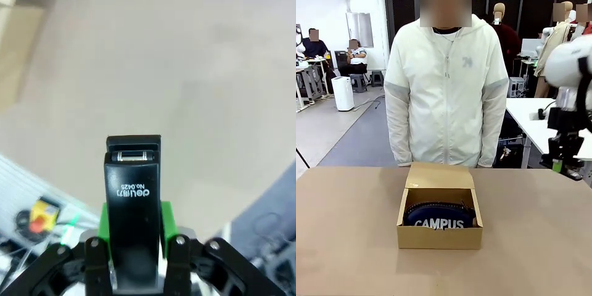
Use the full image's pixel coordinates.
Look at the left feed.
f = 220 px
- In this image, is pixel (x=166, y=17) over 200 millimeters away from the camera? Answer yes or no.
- yes
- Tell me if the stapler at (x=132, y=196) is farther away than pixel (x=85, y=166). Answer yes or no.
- no
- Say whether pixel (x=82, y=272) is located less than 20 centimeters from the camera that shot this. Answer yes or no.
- yes
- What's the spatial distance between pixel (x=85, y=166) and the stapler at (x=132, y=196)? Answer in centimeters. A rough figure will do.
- Best guess: 31 centimeters.
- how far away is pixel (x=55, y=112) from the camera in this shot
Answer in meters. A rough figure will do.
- Maybe 0.35 meters.
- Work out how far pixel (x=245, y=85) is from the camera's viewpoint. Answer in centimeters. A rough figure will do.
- I'd say 29 centimeters.
